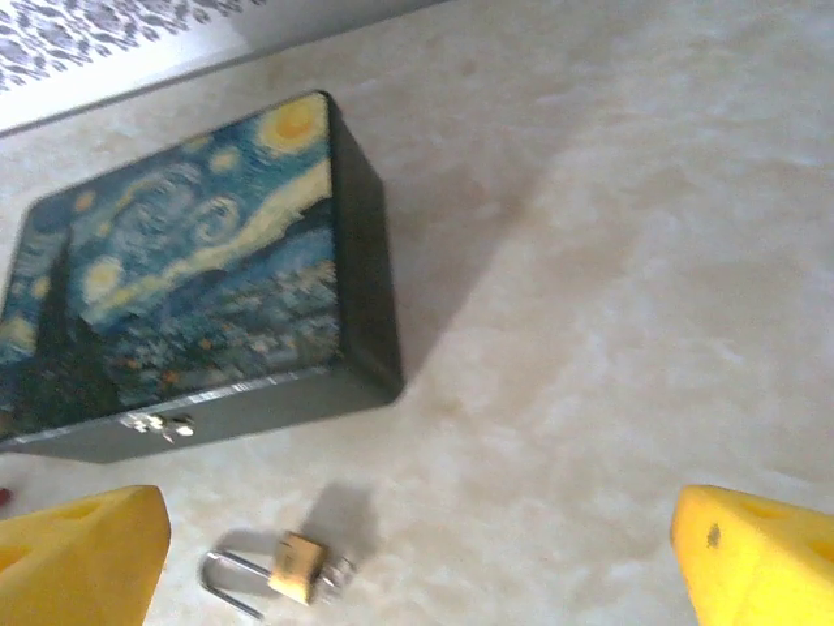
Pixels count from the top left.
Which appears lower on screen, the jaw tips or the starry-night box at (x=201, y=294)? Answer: the jaw tips
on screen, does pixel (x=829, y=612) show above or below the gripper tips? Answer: below
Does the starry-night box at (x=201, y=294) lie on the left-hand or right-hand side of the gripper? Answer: left
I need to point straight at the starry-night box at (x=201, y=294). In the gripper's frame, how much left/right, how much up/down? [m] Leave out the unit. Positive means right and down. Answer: (-0.11, 0.03)
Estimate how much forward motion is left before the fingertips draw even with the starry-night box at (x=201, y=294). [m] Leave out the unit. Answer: 0.18
